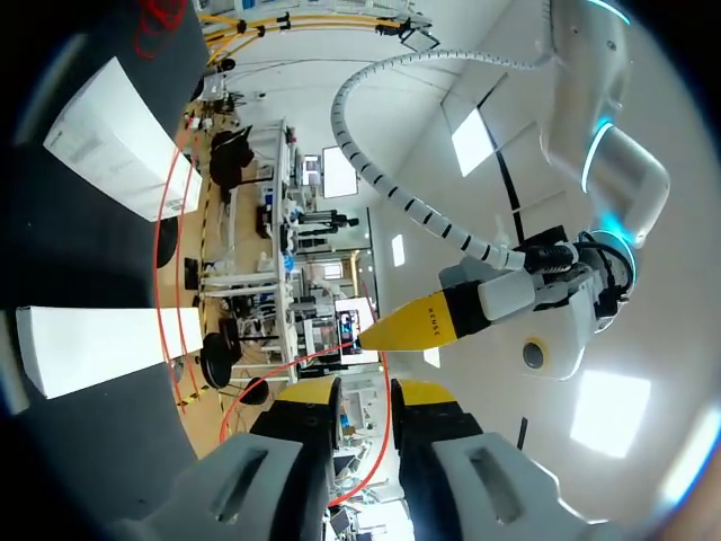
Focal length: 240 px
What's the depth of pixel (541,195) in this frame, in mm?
~1375 millimetres
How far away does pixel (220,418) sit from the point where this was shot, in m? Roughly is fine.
~1.47 metres
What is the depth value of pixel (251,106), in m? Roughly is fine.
~2.06 metres
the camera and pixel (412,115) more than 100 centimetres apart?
yes
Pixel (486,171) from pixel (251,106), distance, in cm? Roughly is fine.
~274 centimetres
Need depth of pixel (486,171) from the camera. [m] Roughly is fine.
~1.99 metres
